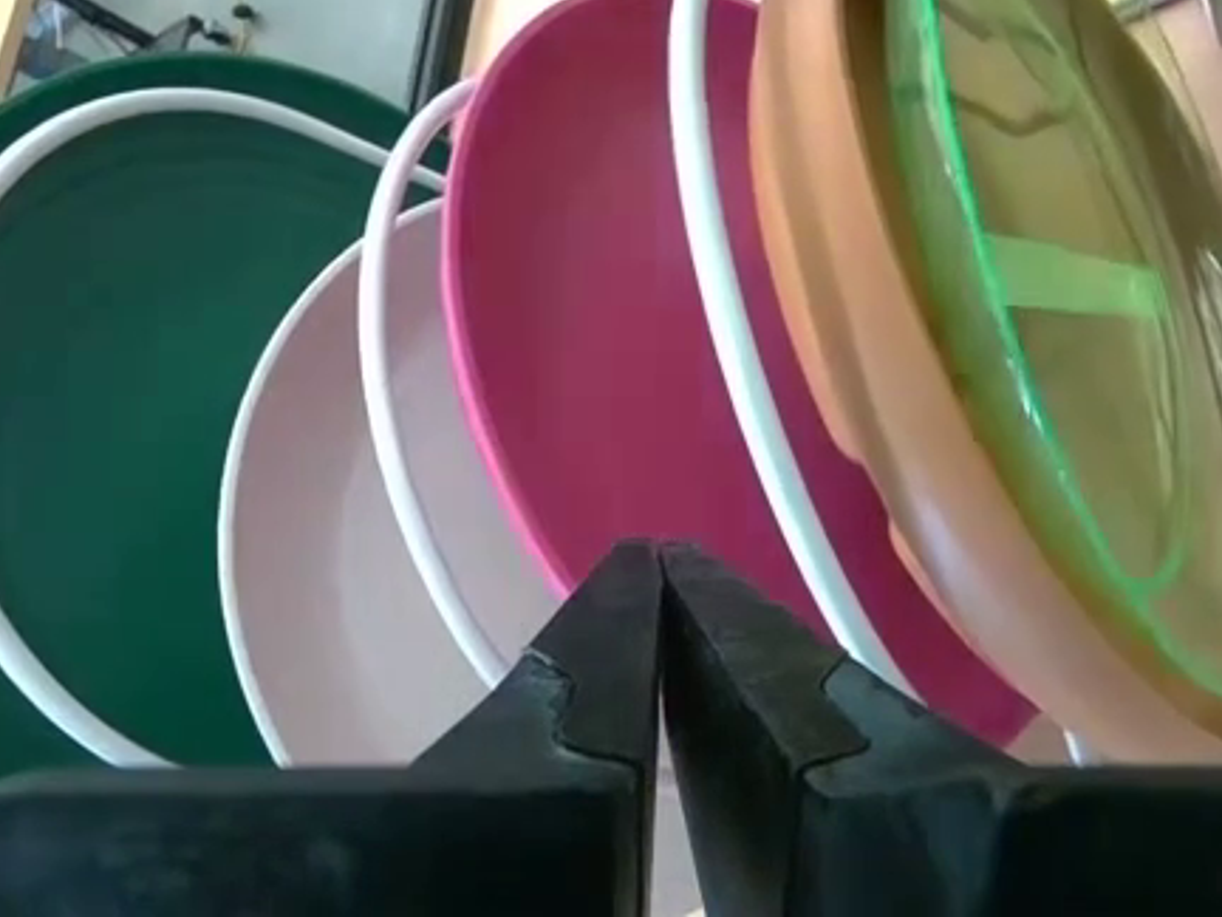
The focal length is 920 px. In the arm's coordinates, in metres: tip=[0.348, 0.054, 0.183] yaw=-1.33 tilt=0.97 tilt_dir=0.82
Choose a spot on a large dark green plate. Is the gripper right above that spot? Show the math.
Large dark green plate: pixel (154, 247)
Going straight down, the gripper lands at: (1063, 707)
Error right in the picture: about -0.139 m
Error up in the picture: about 0.102 m
Picture right, in the arm's axes = (cos(yaw), sin(yaw)) = (cos(-1.33), sin(-1.33)) = (0.238, -0.971)
Picture up, in the arm's axes = (-sin(yaw), cos(yaw)) = (0.971, 0.238)
Move = error right * picture right + error up * picture up = -0.139 * (0.238, -0.971) + 0.102 * (0.971, 0.238) = (0.066, 0.159) m
Goal = tip + move = (0.348, 0.054) + (0.066, 0.159) = (0.414, 0.213) m
Length of the move = sqrt(0.066^2 + 0.159^2) = 0.172 m
Lined up (within 0.02 m)? 0.172 >= 0.02, so no
